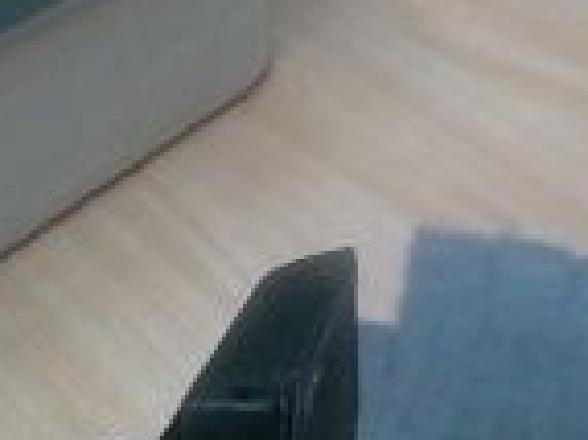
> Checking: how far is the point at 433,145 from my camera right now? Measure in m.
It's about 0.300 metres away.
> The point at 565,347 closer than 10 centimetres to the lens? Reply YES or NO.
NO.
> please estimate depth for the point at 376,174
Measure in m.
About 0.294 metres from the camera.
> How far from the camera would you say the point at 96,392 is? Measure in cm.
Depth: 25.2 centimetres.
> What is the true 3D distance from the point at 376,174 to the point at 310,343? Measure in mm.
roughly 216 millimetres
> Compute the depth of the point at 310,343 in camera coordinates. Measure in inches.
Depth: 3.2 inches.
